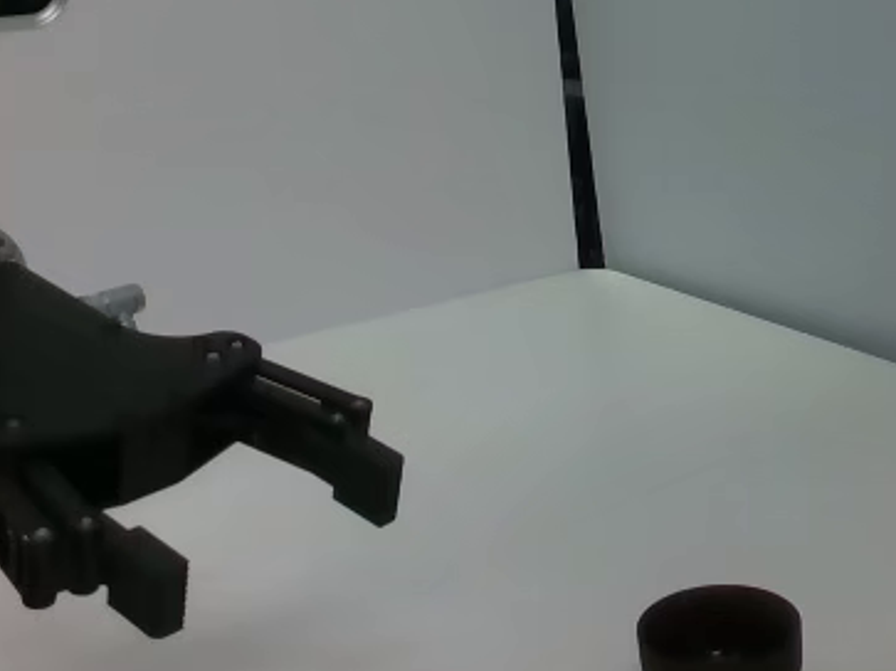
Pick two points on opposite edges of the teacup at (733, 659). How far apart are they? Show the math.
Actual span ≈ 4.8 cm
Edge pixels: (640, 659), (800, 659)
Span in pixels = 800 − 640 = 160 px
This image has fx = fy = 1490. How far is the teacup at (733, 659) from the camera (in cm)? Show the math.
Distance from the camera = focal length × actual span ÷ span in pixels = 1490 × 4.8 ÷ 160 = 44.7 cm
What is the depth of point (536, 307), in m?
0.945
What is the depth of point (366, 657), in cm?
52.2
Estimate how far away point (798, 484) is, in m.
0.633
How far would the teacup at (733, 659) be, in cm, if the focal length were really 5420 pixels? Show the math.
Distance from the camera = focal length × actual span ÷ span in pixels = 5420 × 4.8 ÷ 160 = 162.6 cm
